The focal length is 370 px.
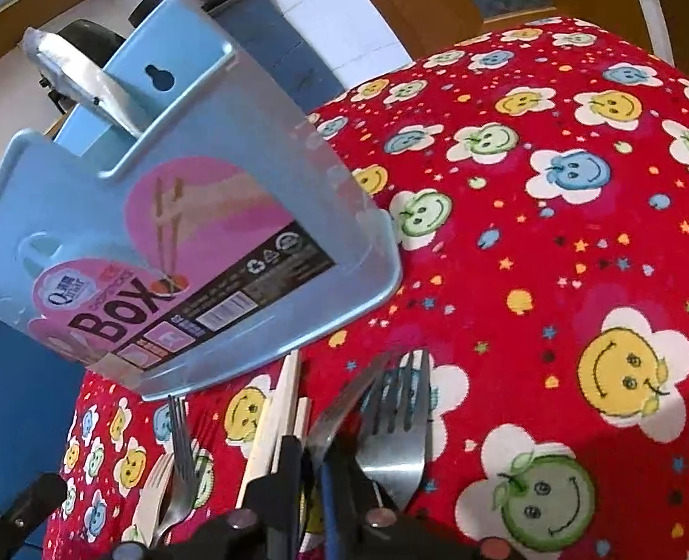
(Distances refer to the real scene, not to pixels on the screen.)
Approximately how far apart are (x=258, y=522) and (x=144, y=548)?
0.027 meters

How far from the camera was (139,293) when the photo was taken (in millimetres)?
129

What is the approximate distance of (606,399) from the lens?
8.0cm

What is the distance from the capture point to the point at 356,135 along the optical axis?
260mm

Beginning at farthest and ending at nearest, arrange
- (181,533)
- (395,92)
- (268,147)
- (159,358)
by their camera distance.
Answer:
(395,92)
(159,358)
(181,533)
(268,147)

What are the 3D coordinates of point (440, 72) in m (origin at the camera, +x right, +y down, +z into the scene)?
(0.080, -0.171, 0.262)

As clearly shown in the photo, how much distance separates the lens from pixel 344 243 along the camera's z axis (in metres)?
0.133

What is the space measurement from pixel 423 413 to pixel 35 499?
20.0 cm

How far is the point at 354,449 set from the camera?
11.1cm

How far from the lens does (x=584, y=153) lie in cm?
13.4

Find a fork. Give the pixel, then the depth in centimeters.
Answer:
[333,422], 11.5 centimeters

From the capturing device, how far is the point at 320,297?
14.5 cm

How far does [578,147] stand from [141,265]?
18.8cm

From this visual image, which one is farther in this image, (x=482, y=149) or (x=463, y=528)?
(x=482, y=149)

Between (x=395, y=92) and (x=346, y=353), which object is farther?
(x=395, y=92)

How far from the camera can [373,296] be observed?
0.149 meters

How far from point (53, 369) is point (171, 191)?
59.9 centimetres

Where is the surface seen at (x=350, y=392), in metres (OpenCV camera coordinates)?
(0.003, 0.039, 0.125)
